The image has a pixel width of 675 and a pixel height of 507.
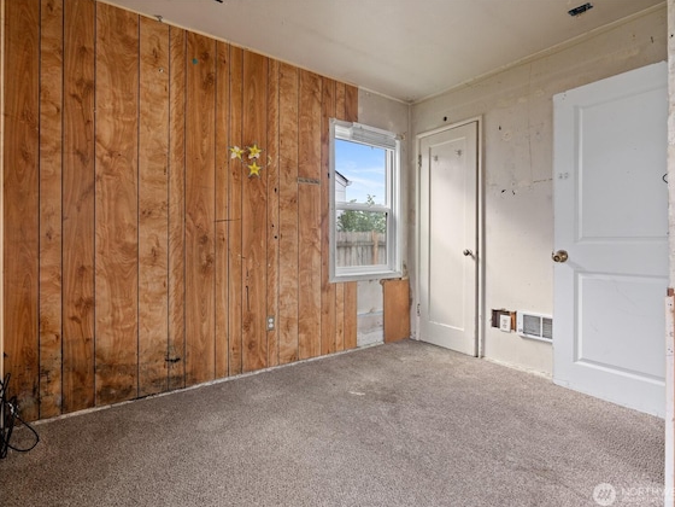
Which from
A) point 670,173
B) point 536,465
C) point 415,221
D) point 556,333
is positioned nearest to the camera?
point 670,173

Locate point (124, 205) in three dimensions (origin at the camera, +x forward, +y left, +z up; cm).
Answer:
(214, 130, 29)

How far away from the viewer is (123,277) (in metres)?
2.14

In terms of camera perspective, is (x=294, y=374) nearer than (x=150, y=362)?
No

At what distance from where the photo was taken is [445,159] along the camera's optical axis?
3.41 metres

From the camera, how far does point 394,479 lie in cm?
151

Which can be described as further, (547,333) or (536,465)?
(547,333)

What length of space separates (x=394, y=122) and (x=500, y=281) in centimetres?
178

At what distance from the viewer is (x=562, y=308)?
2.54 m

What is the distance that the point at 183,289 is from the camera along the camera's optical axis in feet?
7.76

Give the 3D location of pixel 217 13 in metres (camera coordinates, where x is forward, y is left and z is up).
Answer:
(2.19, 0.74, 1.47)

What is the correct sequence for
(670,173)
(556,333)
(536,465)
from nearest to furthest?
(670,173), (536,465), (556,333)

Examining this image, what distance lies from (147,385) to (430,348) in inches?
93.7

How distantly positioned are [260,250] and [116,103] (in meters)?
1.30

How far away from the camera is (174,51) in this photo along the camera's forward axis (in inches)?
90.5

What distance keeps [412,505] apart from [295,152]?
7.87 ft

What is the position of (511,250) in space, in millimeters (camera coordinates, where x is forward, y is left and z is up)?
(2950, -1371, 25)

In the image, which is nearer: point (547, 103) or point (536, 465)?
point (536, 465)

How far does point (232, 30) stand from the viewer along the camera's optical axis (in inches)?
93.6

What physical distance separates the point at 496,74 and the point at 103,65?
9.33 ft

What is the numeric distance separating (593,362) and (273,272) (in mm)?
2241

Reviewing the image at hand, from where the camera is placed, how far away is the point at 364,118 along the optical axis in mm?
3360

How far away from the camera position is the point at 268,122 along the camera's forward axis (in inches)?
108
